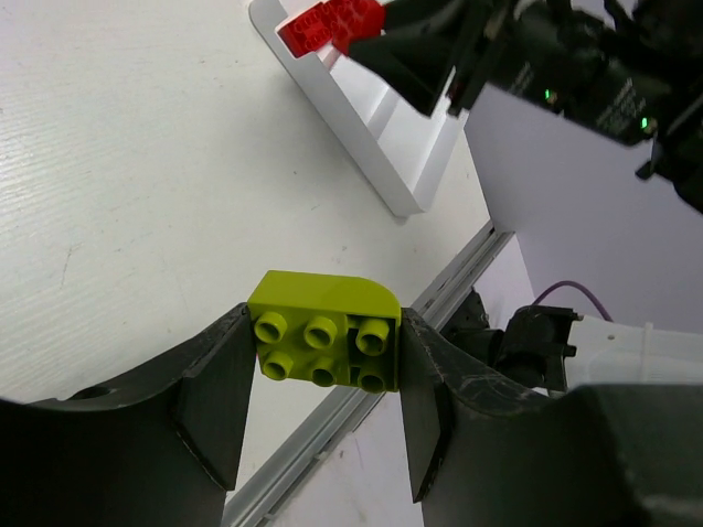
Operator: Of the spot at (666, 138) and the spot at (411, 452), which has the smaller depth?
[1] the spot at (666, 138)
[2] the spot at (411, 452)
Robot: 2
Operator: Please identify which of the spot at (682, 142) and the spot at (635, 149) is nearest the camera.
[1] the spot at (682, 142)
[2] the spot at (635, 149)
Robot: 1
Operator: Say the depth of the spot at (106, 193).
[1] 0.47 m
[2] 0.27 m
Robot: 2
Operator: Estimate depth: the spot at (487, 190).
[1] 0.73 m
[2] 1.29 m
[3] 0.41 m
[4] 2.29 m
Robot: 1
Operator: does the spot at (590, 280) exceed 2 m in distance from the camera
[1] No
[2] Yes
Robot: 1
